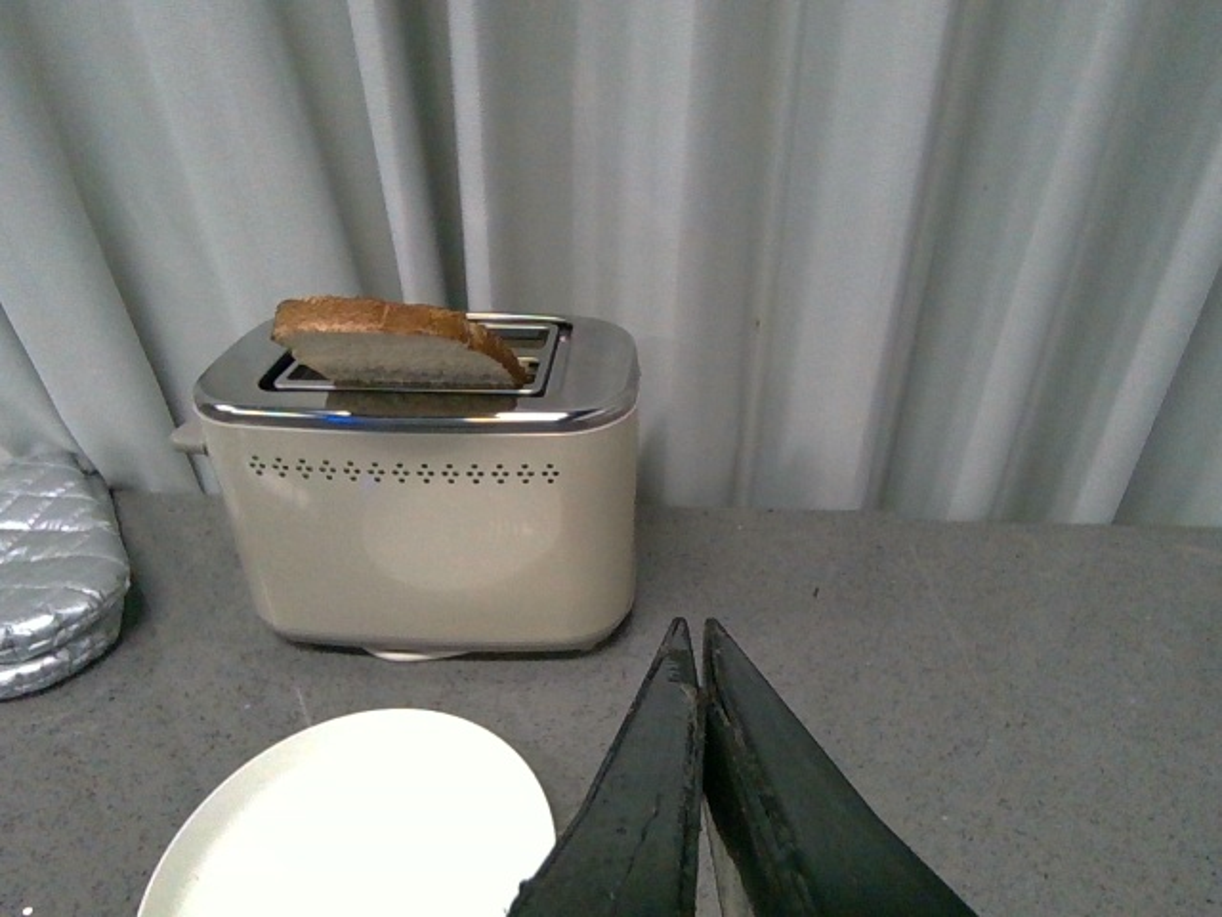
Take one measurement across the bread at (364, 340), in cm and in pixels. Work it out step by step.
True size ≈ 10.9 cm
Opposite edges: (271, 335), (510, 350)
Size in the image = √((510 − 271)² + (350 − 335)²) = 239 px
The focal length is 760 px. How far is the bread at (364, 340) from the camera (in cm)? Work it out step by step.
Depth = focal length × true size ÷ size in the image = 760 × 10.9 ÷ 239 = 34.7 cm
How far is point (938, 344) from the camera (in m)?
0.606
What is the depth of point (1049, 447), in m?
0.637
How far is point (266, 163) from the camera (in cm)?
50.8
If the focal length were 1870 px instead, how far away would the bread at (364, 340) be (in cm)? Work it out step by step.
Depth = focal length × true size ÷ size in the image = 1870 × 10.9 ÷ 239 = 85.3 cm
